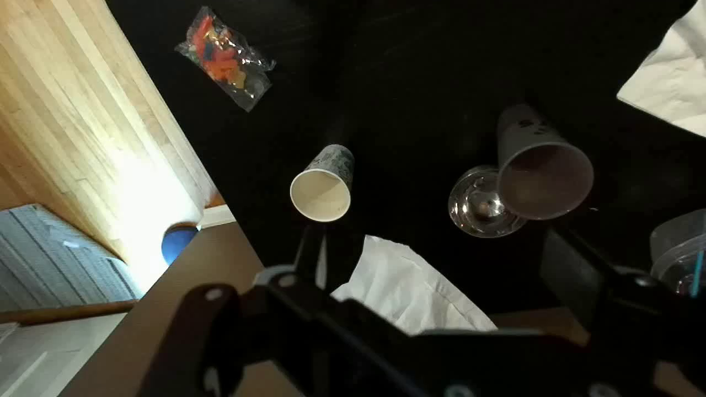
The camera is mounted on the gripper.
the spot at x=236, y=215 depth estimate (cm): 77.0
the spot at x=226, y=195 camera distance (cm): 74.7
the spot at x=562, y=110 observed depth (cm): 56.5
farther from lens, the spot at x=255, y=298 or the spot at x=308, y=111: spot at x=308, y=111
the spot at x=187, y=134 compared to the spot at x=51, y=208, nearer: spot at x=187, y=134
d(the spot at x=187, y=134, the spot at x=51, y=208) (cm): 168.4
